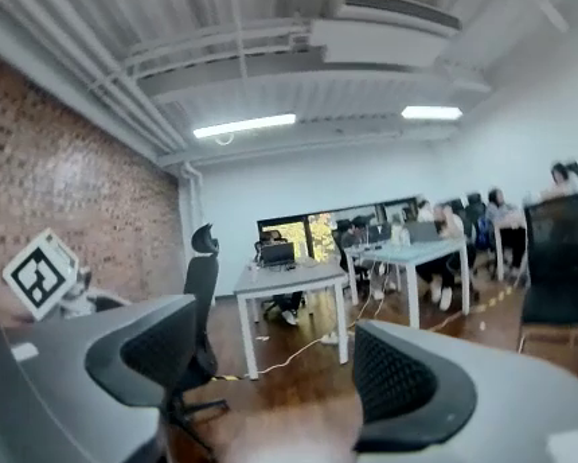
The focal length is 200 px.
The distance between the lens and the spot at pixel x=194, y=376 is 80 centimetres.
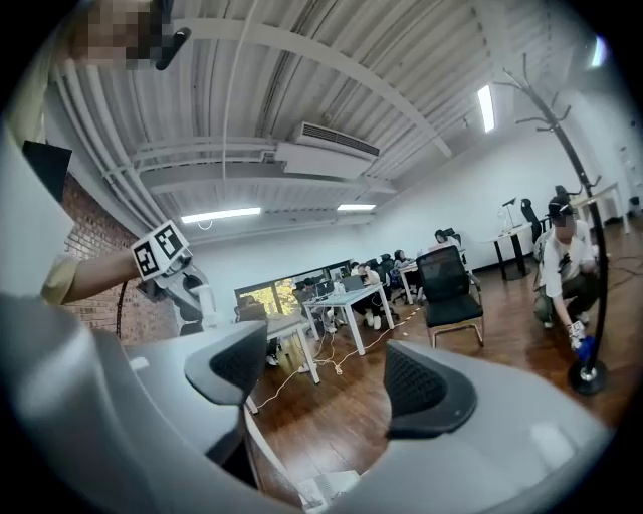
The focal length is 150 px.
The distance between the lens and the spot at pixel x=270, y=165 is 197 centimetres.
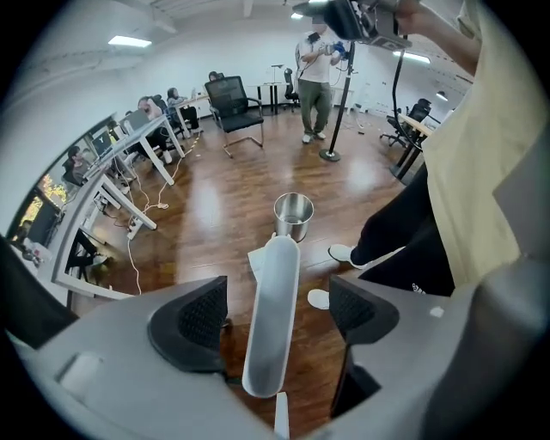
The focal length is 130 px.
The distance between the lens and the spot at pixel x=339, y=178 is 132 centimetres.
